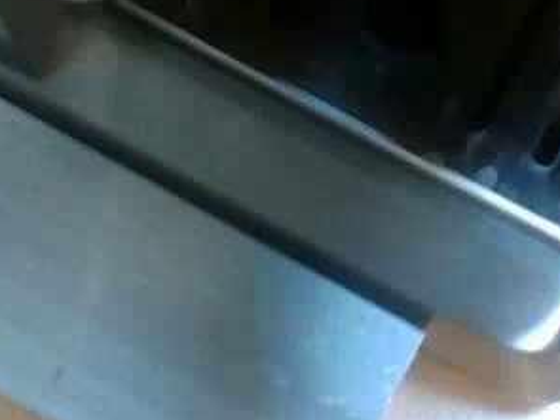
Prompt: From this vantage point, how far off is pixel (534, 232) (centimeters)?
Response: 23.1 cm

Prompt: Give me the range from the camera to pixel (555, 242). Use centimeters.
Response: 23.1 cm

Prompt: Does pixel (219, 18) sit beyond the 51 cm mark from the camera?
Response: no

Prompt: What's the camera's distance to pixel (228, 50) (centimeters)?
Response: 24.0 cm

